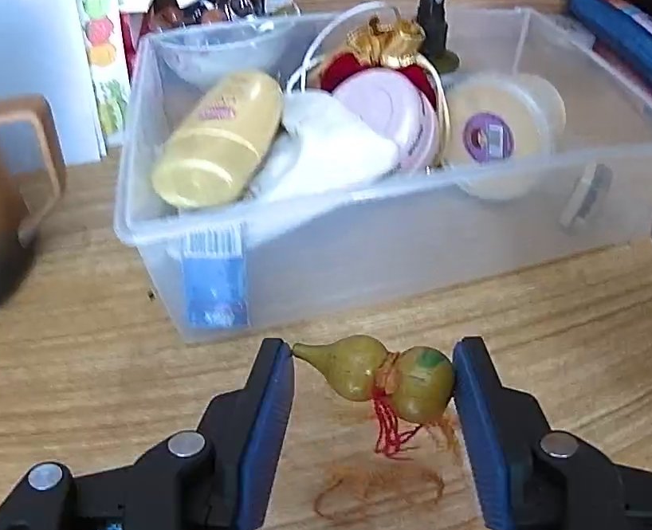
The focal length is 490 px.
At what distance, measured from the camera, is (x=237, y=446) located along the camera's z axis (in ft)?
0.276

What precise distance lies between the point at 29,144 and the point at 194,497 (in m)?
0.271

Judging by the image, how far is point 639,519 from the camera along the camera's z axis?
0.062m

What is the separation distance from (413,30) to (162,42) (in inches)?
5.40

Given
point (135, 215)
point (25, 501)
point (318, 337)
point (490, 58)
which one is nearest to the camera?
point (25, 501)

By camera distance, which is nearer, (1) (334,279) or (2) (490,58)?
(1) (334,279)

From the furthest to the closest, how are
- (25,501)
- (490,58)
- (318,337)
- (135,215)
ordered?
(490,58), (318,337), (135,215), (25,501)

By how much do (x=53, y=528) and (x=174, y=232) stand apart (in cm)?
10.2

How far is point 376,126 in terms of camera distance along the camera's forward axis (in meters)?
0.222

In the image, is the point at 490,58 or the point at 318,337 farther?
the point at 490,58

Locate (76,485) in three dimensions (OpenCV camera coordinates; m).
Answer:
(-0.047, 0.041, 0.076)

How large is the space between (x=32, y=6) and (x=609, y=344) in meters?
0.348

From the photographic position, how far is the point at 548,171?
177 millimetres

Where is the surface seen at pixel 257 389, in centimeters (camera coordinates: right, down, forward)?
(-1.5, 2.6, 10.1)

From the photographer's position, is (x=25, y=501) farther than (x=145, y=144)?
No

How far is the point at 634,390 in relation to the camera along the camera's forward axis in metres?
0.198

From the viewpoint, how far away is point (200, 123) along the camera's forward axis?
204 mm

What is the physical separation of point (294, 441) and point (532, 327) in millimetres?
122

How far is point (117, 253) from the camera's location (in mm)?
238

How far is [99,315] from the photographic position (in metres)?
0.214

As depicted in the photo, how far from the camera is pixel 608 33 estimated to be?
0.349 metres

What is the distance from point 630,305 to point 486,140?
0.120m

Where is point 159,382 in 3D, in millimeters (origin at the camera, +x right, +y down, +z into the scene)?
(-71, 49, 194)
